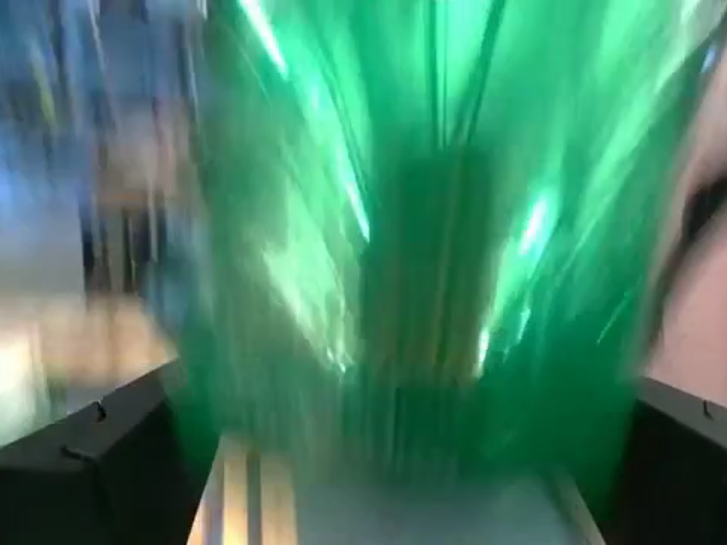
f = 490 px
From the viewpoint of this photo, the surface at 486,392 is 7 cm away.
A string stretched from the can seen at 424,227 to the surface at 721,421 would measure 5 cm.
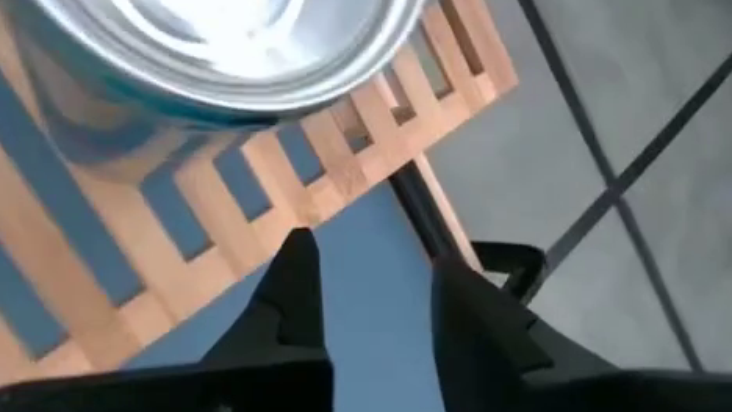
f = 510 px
From the viewpoint of this photo, the surface at 526,202 is 151 cm away.
A string stretched from the surface at 602,323 to the surface at 3,41 would measure 176 cm.
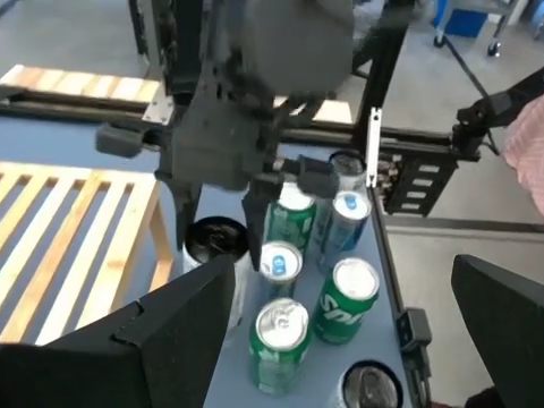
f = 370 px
From the viewpoint of this photo, the surface at 249,319 is 52 cm away.
A string stretched from the surface at 175,169 to the surface at 422,207 would measure 80 cm.
